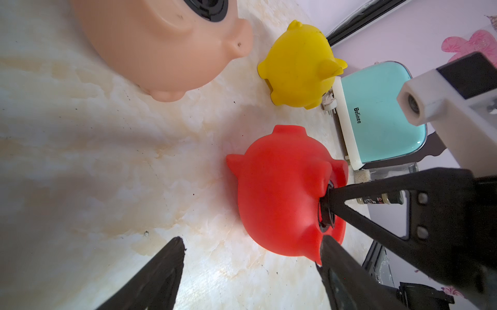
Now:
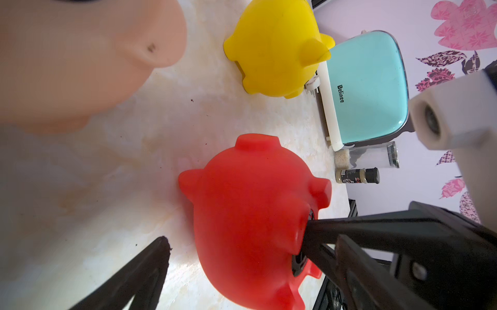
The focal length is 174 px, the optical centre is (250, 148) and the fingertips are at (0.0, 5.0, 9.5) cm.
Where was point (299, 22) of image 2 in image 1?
[317, 48]
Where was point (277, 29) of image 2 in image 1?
[300, 53]
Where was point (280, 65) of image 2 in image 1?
[301, 79]
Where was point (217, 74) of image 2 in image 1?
[252, 87]
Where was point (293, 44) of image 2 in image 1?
[312, 63]
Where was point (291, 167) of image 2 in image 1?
[315, 145]
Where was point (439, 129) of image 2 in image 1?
[418, 108]
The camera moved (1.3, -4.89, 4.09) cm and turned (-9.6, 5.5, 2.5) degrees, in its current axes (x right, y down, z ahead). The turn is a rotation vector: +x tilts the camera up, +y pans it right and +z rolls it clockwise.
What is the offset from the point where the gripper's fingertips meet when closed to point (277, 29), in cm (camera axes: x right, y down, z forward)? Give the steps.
Match in image 1: (300, 53)
Lens distortion: small
Without the rotation = (300, 53) rotated by (9.6, -5.5, -2.5) degrees = (282, 12)
Disparity in y = 12 - 29 = -17 px
Pixels from centre = 12 - 148 = -136 px
Depth = (focal length · move down - pixels from centre · move ahead) / disparity = (174 · (-4.89) - (-136) · 4.09) / (-17) = (-850.86 - (-556.24)) / (-17) = -294.62 / (-17) = 17.3 cm
Right of the camera ≈ 2.8 cm
Down from the camera ≈ -11.0 cm
Offset = (right, down, depth) - fingertips = (2.8, -11.0, 17.3) - (0.0, 5.0, 9.5) = (2.8, -16.0, 7.8) cm
Between the fingers? no
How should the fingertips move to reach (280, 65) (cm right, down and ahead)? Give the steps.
Match in image 1: (301, 79)
Lens distortion: small
Without the rotation = (301, 79) rotated by (9.6, -5.5, -2.5) degrees = (283, 43)
Disparity in y = 43 - 65 = -22 px
Pixels from centre = 43 - 148 = -105 px
Depth = (focal length · move down - pixels from centre · move ahead) / disparity = (174 · (-4.89) - (-105) · 4.09) / (-22) = (-850.86 - (-429.45)) / (-22) = -421.41 / (-22) = 19.2 cm
Right of the camera ≈ 3.3 cm
Down from the camera ≈ -8.6 cm
Offset = (right, down, depth) - fingertips = (3.3, -8.6, 19.2) - (0.0, 5.0, 9.5) = (3.3, -13.6, 9.7) cm
Between the fingers? no
